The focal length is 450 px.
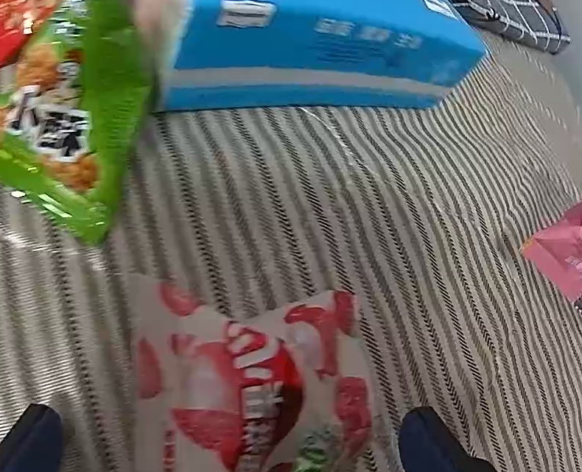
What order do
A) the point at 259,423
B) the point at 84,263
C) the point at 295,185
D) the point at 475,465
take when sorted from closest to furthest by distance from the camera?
the point at 475,465 < the point at 259,423 < the point at 84,263 < the point at 295,185

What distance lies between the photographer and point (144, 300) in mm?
120

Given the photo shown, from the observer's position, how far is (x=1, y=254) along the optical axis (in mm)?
116

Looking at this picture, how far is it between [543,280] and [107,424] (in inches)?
8.93

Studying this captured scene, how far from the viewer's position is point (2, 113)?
122 millimetres

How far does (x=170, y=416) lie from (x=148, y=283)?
0.038 metres

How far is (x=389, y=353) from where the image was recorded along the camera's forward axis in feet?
0.515

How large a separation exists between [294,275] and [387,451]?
0.226ft

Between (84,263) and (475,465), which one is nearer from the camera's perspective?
(475,465)

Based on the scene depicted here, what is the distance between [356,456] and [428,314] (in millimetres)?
72

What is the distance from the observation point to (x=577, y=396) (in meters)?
0.201

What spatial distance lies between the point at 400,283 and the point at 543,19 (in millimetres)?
460

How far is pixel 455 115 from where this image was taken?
26.2cm

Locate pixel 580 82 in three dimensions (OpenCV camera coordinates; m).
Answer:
(0.431, -0.236, 0.543)

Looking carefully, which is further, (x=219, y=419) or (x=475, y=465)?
(x=219, y=419)

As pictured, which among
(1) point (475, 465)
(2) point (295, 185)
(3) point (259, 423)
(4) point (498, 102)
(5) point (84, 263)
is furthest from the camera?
(4) point (498, 102)

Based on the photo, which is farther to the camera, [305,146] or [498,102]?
[498,102]

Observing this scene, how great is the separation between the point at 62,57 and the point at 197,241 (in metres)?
0.073

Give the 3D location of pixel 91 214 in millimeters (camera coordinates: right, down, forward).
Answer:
(-59, -7, 127)

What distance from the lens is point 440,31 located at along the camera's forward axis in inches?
7.16

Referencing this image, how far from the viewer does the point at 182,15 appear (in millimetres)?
127

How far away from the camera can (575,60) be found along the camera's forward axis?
1.773 ft

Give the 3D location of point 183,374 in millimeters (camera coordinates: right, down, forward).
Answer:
(-27, 36, 111)
